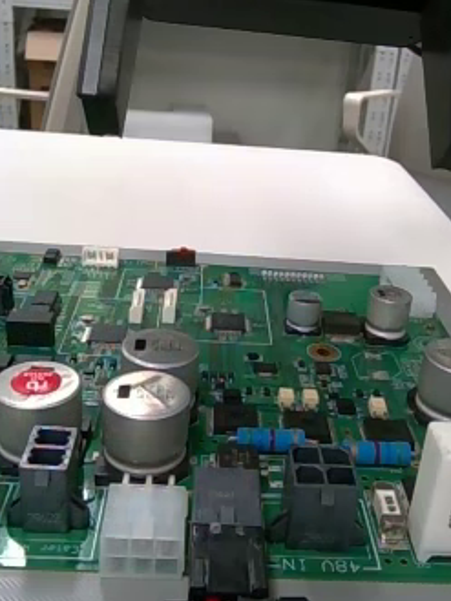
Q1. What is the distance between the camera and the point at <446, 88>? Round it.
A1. 20 cm

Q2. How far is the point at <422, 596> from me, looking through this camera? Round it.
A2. 12 cm

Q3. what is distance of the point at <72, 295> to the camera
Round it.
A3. 22 cm

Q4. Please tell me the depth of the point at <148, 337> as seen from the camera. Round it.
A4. 17 cm

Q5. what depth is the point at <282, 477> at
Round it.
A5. 15 cm

